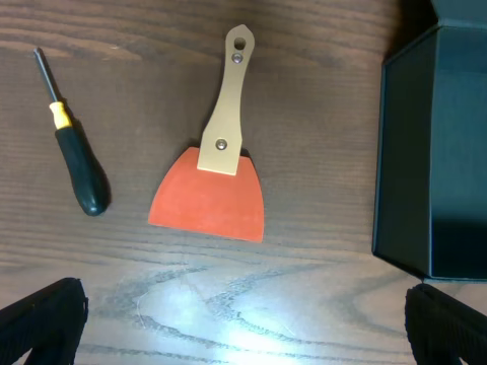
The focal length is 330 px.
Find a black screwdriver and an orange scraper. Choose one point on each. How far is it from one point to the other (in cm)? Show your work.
Black screwdriver: at (73, 152), depth: about 26.7 cm
Orange scraper: at (215, 183), depth: about 27.8 cm
Gap across the image: about 11.7 cm
Depth gap = 27.8 - 26.7 = 1.1 cm
Distance = sqrt(gap across the image^2 + depth gap^2) = sqrt(11.7^2 + 1.1^2) = 11.8 cm
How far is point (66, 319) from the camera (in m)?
0.086
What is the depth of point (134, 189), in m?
0.287
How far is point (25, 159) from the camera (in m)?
0.278
